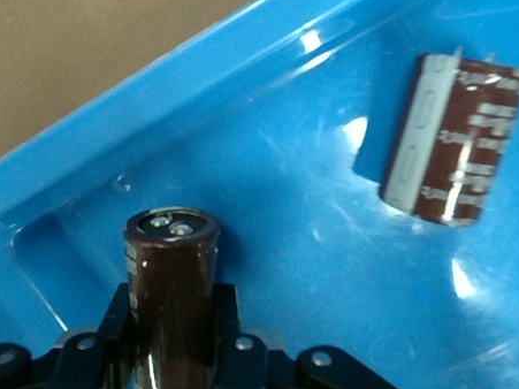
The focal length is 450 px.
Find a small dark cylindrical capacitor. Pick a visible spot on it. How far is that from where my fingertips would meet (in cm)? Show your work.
Where the fingertips would meet: at (175, 325), depth ≈ 16.4 cm
Small dark cylindrical capacitor: at (170, 241), depth ≈ 12.8 cm
Forward = object depth - fingertip depth = 12.8 - 16.4 = -3.6 cm
Right of the fingertips ≈ 0.1 cm
Down from the fingertips ≈ -3.8 cm
Distance = sqrt(forward^2 + right^2 + down^2) = sqrt((-3.6)^2 + 0.1^2 + (-3.8)^2) = 5.2 cm
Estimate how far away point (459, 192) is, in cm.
12.3
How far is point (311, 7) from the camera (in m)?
0.11
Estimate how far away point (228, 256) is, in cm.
16.4
